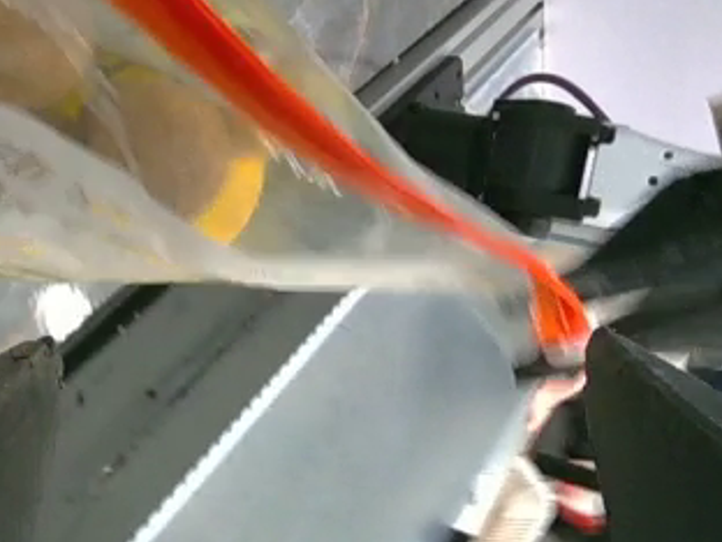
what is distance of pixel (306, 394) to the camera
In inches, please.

The depth is 24.6 in.

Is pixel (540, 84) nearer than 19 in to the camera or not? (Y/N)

N.

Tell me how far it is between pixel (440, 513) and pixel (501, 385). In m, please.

Roughly 0.165 m.

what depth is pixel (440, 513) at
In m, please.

The camera is 0.929 m from pixel (440, 513).

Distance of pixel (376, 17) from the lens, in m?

Somewhere near 0.603 m.

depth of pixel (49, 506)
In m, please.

Somewhere near 0.425 m.

